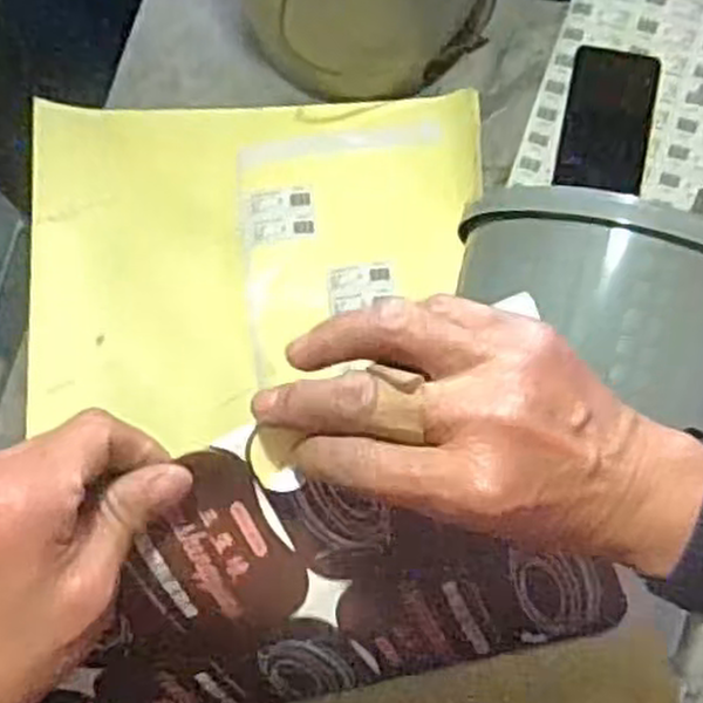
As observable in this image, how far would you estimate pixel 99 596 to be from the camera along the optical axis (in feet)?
0.932

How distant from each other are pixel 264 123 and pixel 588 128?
11.21 inches

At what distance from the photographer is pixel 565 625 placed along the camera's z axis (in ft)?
1.117

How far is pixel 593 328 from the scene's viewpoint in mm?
537

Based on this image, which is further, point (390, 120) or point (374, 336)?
point (390, 120)

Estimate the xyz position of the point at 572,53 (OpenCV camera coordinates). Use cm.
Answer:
(19.4, -25.3, 80.3)

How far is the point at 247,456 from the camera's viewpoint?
319mm

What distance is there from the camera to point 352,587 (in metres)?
0.333

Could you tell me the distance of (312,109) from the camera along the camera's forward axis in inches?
33.09

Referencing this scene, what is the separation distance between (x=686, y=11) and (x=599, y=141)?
0.439ft

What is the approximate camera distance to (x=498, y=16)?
887 mm

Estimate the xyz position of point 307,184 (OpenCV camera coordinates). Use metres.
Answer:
(-0.034, -0.138, 0.808)

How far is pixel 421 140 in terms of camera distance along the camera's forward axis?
2.644 ft

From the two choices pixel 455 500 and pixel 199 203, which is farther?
pixel 199 203

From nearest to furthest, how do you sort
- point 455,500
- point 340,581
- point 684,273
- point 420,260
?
point 455,500
point 340,581
point 684,273
point 420,260

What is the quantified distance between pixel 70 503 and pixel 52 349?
53.9 centimetres

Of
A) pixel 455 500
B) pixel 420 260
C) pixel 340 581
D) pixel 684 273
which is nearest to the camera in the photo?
pixel 455 500

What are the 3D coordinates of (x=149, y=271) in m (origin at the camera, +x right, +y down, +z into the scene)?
(-0.171, -0.064, 0.821)

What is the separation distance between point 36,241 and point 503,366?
0.627 meters

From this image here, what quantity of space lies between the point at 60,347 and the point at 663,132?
54.7 cm

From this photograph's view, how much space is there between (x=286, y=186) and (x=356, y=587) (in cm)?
53.0

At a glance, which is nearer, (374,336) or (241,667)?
(374,336)

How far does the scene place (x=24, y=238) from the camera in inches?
31.86
